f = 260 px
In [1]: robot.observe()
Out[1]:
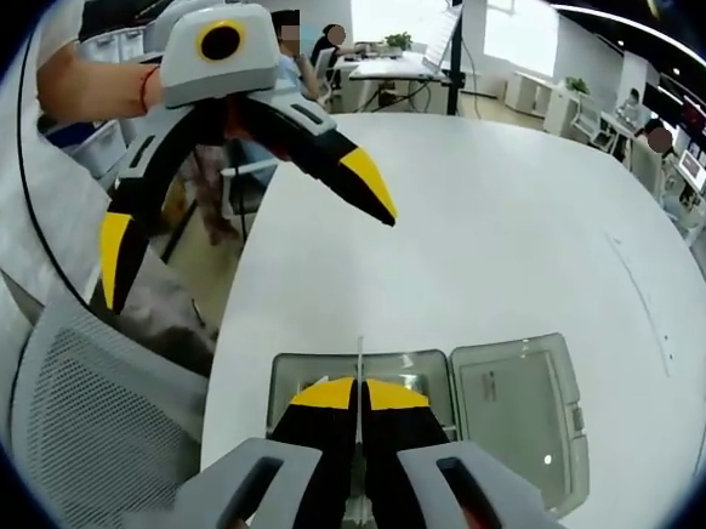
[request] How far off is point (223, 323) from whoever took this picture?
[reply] roughly 0.23m
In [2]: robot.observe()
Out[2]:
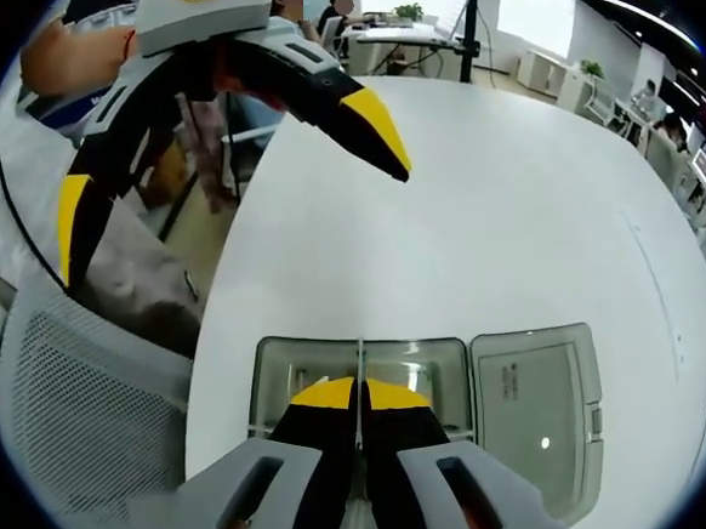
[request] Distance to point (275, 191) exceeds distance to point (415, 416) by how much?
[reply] roughly 0.20m
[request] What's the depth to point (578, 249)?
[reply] roughly 0.20m
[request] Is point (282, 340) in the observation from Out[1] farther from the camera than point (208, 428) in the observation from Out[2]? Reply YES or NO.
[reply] YES
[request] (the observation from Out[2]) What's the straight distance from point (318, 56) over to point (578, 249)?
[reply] roughly 0.30m
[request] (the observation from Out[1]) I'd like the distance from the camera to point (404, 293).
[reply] roughly 0.24m
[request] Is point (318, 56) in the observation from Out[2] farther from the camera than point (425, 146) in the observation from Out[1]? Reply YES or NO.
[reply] NO
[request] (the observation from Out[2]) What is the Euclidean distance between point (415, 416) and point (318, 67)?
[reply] roughly 0.16m
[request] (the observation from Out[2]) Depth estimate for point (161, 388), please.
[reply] roughly 0.14m
